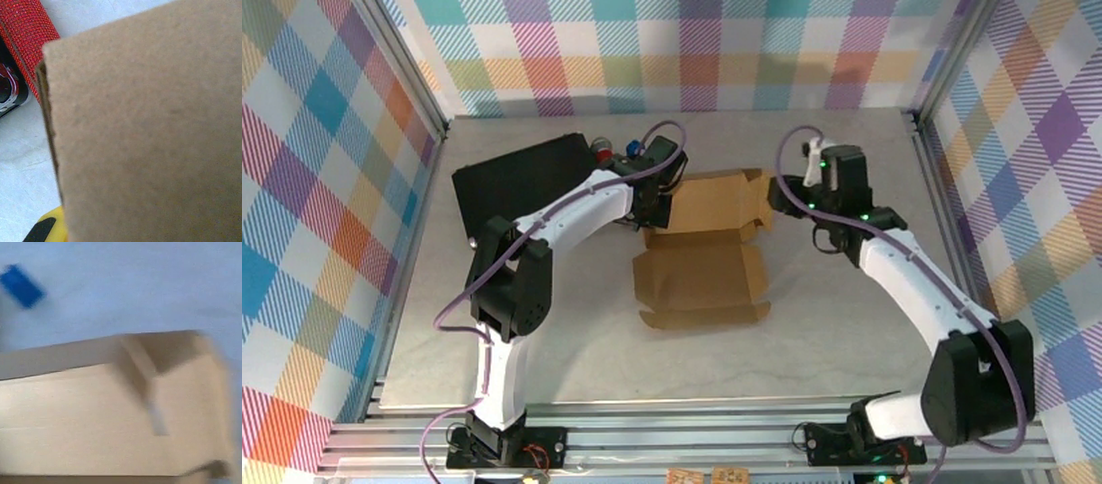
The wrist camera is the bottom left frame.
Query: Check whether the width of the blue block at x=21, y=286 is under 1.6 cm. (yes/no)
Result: no
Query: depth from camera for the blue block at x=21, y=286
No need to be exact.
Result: About 41 cm.
